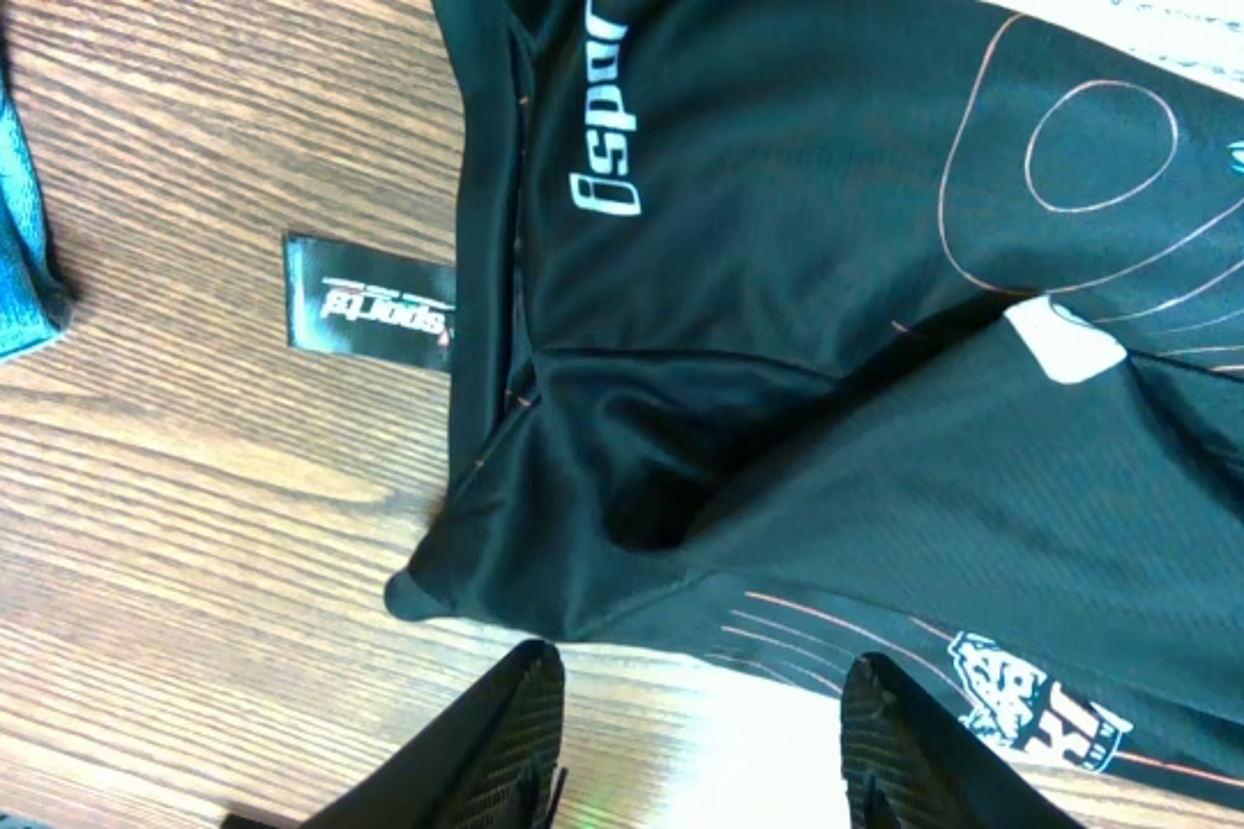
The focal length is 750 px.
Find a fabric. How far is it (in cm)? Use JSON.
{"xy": [1081, 498], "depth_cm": 17.5}
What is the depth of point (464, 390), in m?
0.19
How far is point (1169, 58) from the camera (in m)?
0.14
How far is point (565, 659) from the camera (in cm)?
24.4
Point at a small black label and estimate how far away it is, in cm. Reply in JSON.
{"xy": [369, 298], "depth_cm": 18.9}
